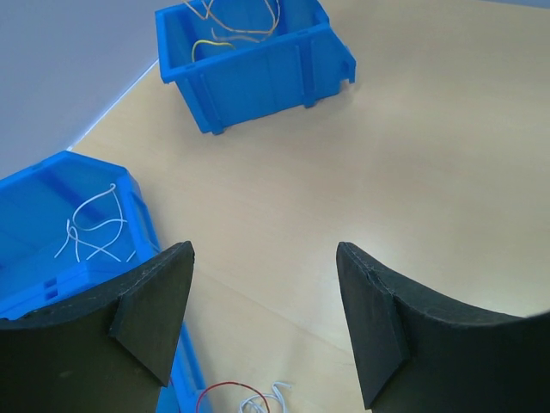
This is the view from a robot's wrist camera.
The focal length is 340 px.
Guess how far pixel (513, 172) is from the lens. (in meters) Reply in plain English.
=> The z-distance from the camera to pixel (513, 172) is 0.379 meters.
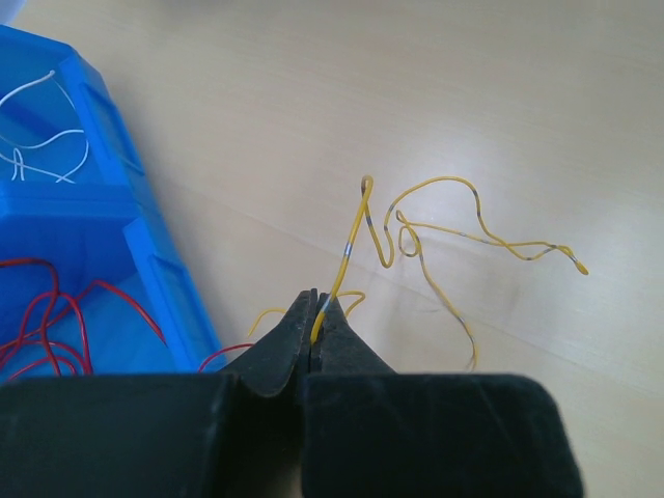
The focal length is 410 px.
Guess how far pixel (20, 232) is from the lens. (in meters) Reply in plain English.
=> The z-distance from the camera to pixel (20, 232) is 0.213 meters.
